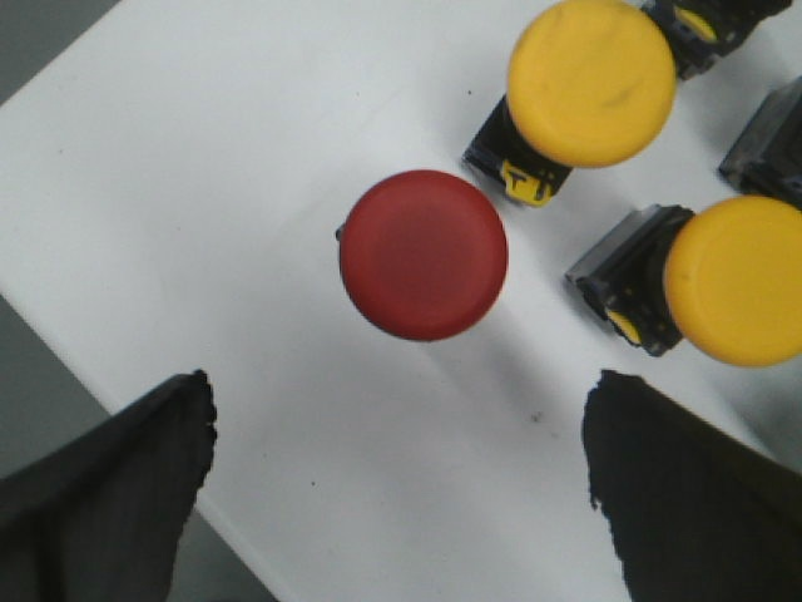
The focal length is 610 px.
Is the yellow button at 592,80 on the right-hand or left-hand side of the red button at 421,238 in this picture?
Answer:
right
Looking at this image, is the red button at 421,238 too wide for a gripper whose fingers open to 20 mm? Reply YES or NO.
Answer:
YES
The yellow button at 592,80 won't move. To reach it, does the red button at 421,238 go up or down in the image?
Answer:
up
